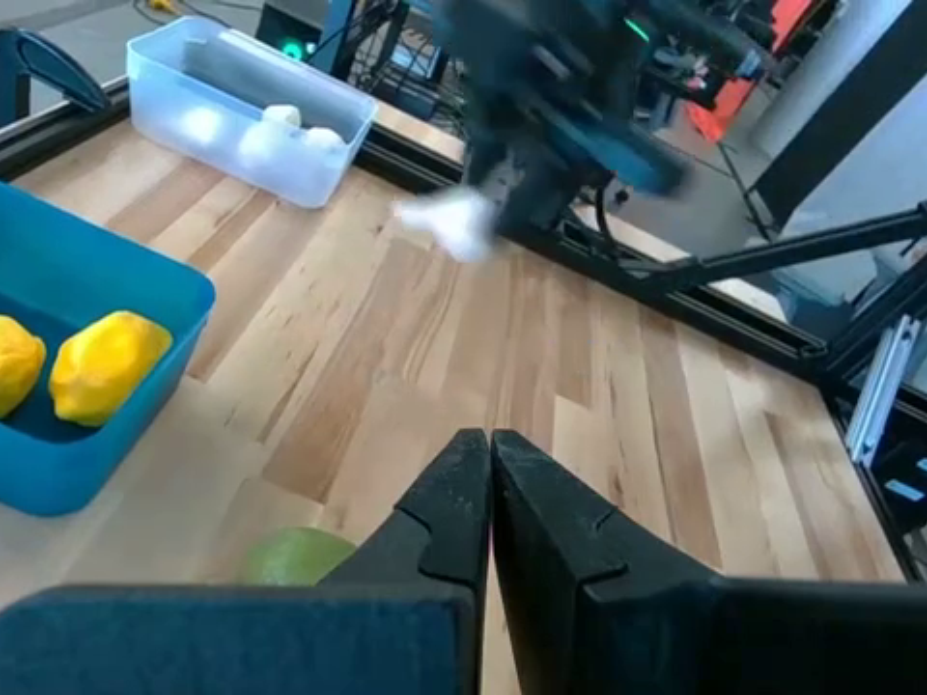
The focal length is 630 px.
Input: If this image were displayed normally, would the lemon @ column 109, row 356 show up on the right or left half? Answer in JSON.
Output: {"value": "left"}
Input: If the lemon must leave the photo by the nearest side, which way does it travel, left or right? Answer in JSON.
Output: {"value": "left"}
